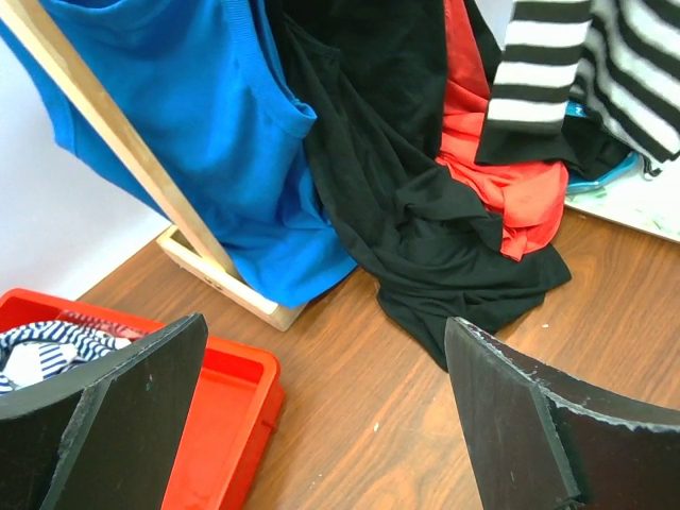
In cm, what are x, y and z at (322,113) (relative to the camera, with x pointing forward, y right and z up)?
(43.3, -2.5, 15.2)

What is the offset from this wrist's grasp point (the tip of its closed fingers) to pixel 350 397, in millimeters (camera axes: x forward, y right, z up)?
(305, 12, -128)

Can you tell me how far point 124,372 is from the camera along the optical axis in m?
0.093

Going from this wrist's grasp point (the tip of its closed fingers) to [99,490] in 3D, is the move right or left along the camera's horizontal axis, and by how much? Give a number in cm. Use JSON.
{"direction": "left", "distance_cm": 4.2}

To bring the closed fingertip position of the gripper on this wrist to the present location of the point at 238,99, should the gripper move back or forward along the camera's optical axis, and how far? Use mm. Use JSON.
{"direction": "forward", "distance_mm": 230}

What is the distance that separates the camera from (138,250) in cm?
66.5

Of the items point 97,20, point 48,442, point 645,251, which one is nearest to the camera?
point 48,442

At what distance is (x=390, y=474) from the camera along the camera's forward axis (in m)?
0.401

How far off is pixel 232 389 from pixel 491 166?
0.409m

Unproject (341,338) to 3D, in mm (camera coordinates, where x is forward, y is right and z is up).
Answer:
(497, -6, -96)

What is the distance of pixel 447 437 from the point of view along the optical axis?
1.340 ft

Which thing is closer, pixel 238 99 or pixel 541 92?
pixel 238 99

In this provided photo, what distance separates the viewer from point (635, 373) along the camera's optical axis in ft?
1.322

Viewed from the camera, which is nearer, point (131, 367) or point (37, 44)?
point (131, 367)

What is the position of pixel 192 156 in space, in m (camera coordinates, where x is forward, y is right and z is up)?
(0.432, -0.161, 0.106)

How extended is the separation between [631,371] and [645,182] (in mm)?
256

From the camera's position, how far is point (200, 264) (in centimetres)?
54.4

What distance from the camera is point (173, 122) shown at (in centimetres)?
41.2

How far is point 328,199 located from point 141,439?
0.378 metres

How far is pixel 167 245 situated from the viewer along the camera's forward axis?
22.78 inches

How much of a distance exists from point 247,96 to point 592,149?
0.436 metres

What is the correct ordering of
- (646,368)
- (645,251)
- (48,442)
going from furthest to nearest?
1. (645,251)
2. (646,368)
3. (48,442)

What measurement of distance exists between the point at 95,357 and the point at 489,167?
535mm

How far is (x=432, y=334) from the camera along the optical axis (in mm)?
453

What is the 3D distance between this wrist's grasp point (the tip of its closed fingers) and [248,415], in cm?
28.3

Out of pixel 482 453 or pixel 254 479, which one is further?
pixel 254 479

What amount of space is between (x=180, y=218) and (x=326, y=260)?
178mm
